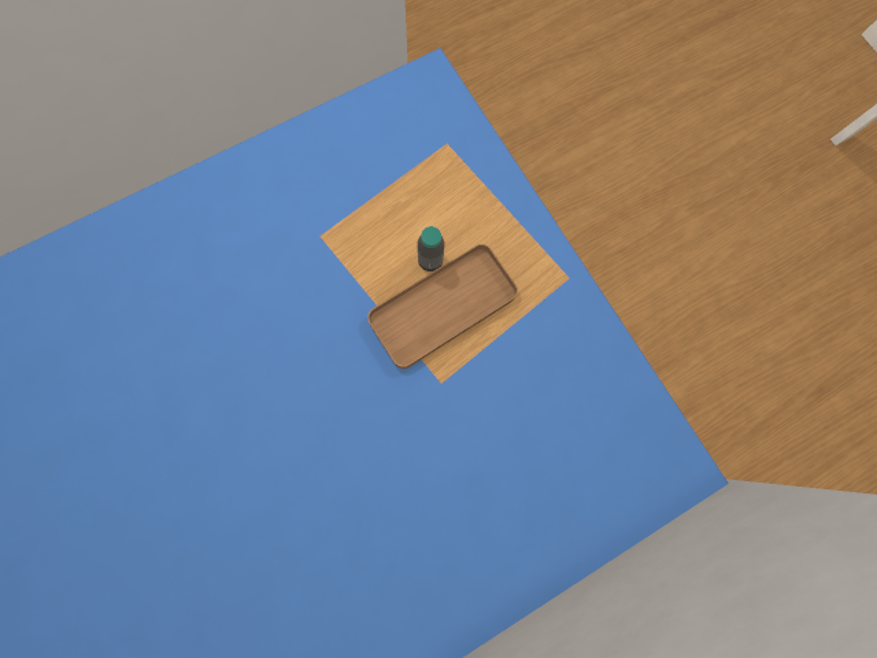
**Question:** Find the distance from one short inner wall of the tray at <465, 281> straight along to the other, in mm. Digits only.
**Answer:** 230

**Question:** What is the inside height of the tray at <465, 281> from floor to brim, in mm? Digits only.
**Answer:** 19

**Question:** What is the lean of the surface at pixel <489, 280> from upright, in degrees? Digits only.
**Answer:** 90

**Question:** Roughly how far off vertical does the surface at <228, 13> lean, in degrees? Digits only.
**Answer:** 0

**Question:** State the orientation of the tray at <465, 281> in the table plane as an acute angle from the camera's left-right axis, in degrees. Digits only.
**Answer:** 33

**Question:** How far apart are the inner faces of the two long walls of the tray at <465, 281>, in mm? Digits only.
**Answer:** 104

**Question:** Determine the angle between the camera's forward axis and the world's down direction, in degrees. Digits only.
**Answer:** 13

